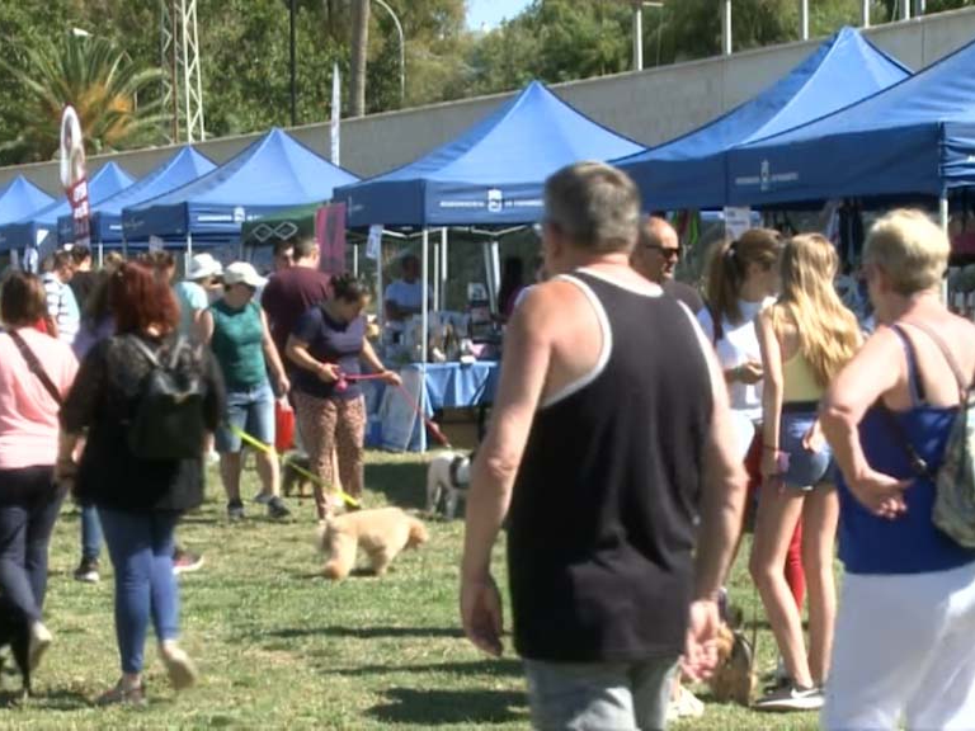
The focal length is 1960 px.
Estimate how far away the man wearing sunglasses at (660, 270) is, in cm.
635.2
